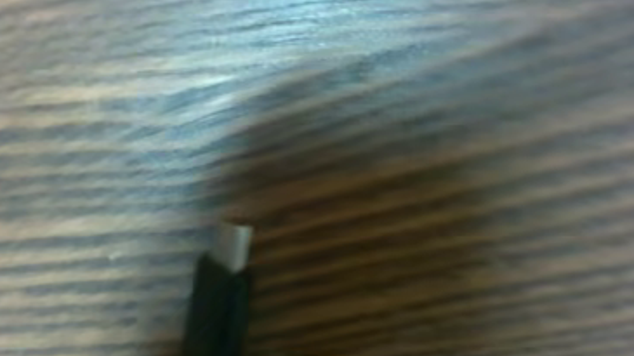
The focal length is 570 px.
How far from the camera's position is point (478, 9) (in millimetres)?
90

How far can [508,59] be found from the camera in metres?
0.09

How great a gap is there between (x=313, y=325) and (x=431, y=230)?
25 mm

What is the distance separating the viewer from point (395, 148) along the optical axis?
0.09 metres

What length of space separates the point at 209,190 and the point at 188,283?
1.7 centimetres

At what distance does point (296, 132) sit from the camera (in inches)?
3.61

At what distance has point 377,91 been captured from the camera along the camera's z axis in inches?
3.58

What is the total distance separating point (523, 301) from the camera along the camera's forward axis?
0.09m

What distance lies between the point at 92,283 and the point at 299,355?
0.125 feet

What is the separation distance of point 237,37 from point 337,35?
16 mm

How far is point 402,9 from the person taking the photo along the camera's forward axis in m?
0.09

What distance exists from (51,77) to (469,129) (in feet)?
0.23

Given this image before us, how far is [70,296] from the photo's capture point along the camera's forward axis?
0.10 meters

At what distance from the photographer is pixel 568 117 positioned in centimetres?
9.1

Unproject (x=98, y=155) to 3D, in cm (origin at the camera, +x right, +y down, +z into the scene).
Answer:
(-3.7, -0.4, 9.2)

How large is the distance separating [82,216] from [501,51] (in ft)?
0.24

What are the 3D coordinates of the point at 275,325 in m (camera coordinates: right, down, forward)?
(-0.007, 0.025, 0.094)

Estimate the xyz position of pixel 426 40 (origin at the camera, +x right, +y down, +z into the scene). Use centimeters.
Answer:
(1.6, -2.1, 9.0)
